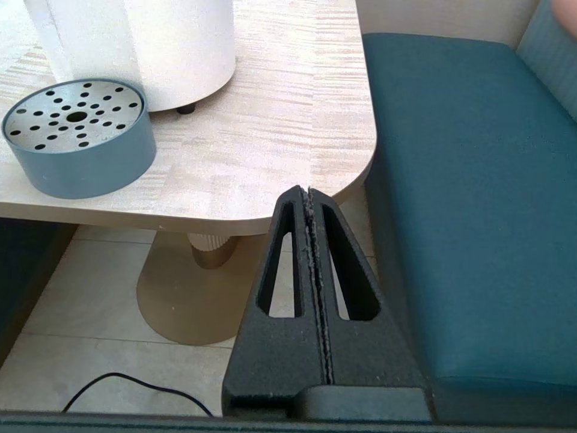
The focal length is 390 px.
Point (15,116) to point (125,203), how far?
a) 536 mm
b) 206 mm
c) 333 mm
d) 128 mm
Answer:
d) 128 mm
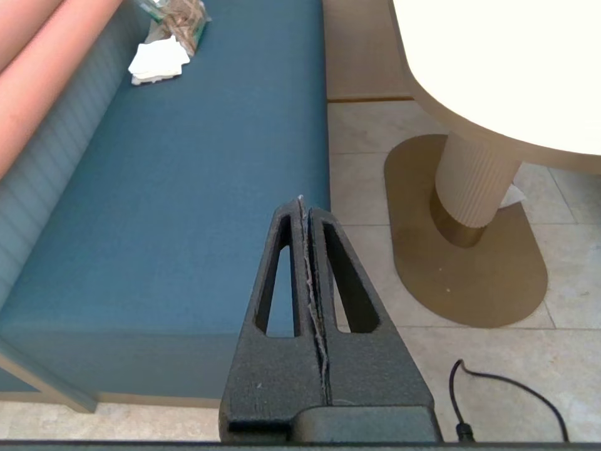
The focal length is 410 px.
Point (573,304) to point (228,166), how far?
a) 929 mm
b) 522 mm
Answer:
a) 929 mm
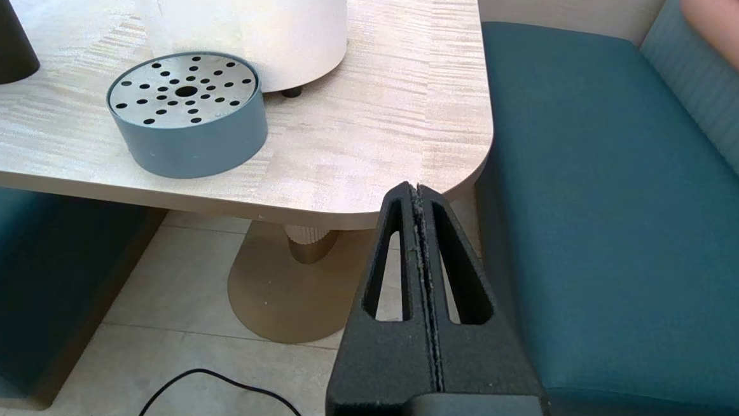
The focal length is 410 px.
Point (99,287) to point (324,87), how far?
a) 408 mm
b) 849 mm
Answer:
b) 849 mm
